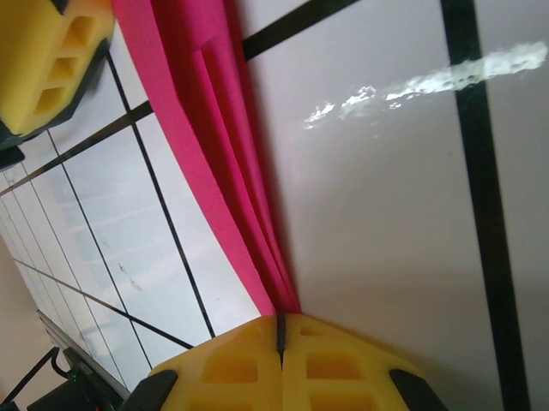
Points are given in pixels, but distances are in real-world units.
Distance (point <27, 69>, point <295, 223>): 7.8 cm
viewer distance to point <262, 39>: 6.7 cm
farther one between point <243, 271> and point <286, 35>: point <243, 271>
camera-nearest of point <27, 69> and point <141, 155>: point <27, 69>
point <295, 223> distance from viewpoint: 8.0 cm
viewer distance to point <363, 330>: 7.7 cm
